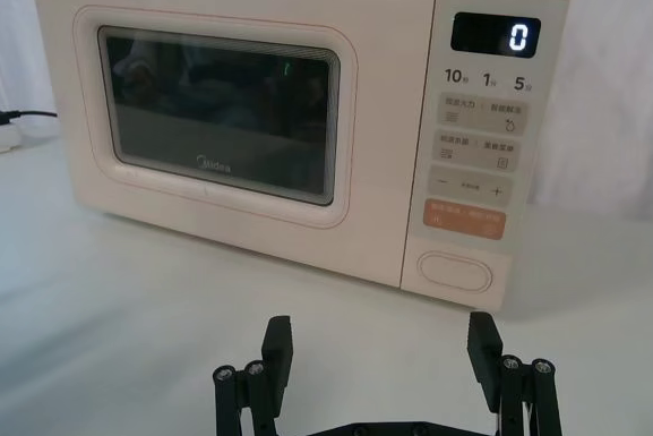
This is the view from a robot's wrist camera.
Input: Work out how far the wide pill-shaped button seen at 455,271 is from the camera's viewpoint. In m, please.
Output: ~0.348 meters.
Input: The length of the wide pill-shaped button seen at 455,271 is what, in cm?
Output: ~5.8 centimeters.
